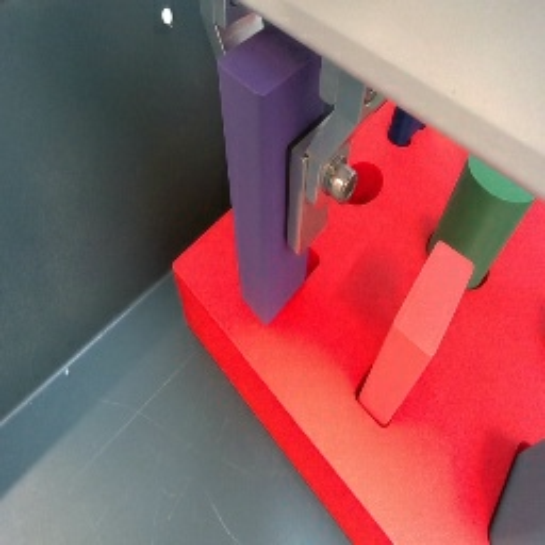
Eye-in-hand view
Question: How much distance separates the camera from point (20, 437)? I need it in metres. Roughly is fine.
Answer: Around 0.19 metres.

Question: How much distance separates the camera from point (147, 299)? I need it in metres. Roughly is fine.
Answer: Around 0.24 metres.

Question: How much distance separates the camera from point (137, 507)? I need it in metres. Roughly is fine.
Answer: Around 0.18 metres.

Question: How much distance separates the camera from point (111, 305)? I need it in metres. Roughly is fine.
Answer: Around 0.22 metres.

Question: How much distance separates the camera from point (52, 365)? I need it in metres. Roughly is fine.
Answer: Around 0.21 metres.

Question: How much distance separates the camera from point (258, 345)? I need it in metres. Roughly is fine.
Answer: Around 0.17 metres.

